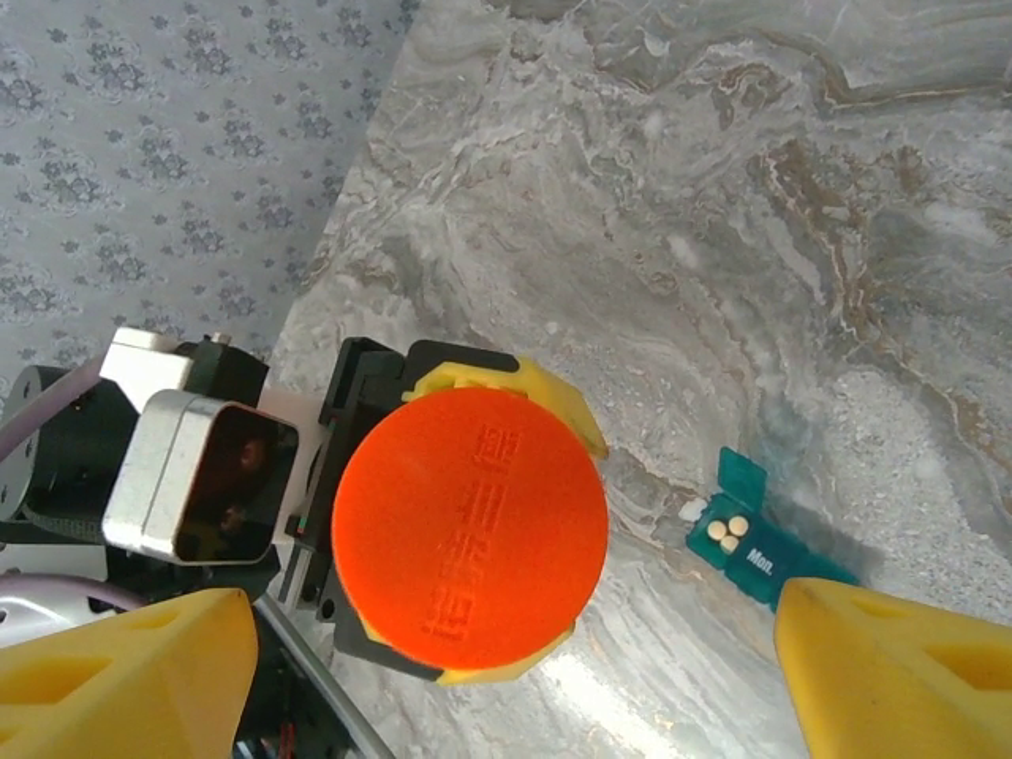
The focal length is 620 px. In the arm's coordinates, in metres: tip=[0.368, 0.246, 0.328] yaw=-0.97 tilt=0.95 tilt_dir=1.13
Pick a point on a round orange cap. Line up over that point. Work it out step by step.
Round orange cap: pixel (468, 530)
Where the gripper would land: (562, 611)
Error right in the picture: about -0.013 m
Error up in the picture: about 0.015 m
Picture right, in the arm's axes = (cos(yaw), sin(yaw)) = (cos(-0.97), sin(-0.97)) = (0.565, -0.825)
Picture up, in the arm's axes = (-sin(yaw), cos(yaw)) = (0.825, 0.565)
Move = error right * picture right + error up * picture up = -0.013 * (0.565, -0.825) + 0.015 * (0.825, 0.565) = (0.005, 0.019) m
Target = tip + move = (0.368, 0.246) + (0.005, 0.019) = (0.373, 0.265) m
Distance to move = sqrt(0.005^2 + 0.019^2) = 0.01965 m
Already lined up (within 0.02 m)? 0.01965 < 0.02, so yes
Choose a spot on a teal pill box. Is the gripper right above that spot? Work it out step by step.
Teal pill box: pixel (759, 546)
Where the gripper would land: (562, 611)
Error right in the picture: about -0.035 m, after correcting for the viewing angle (in raw pixels, the point is right of the landing spot)
Error up in the picture: about 0.027 m
Picture right, in the arm's axes = (cos(yaw), sin(yaw)) = (cos(-0.97), sin(-0.97)) = (0.565, -0.825)
Picture up, in the arm's axes = (-sin(yaw), cos(yaw)) = (0.825, 0.565)
Move = error right * picture right + error up * picture up = -0.035 * (0.565, -0.825) + 0.027 * (0.825, 0.565) = (0.002, 0.044) m
Target = tip + move = (0.368, 0.246) + (0.002, 0.044) = (0.370, 0.290) m
Distance to move = sqrt(0.002^2 + 0.044^2) = 0.044 m
Lined up (within 0.02 m)? 0.044 >= 0.02, so no
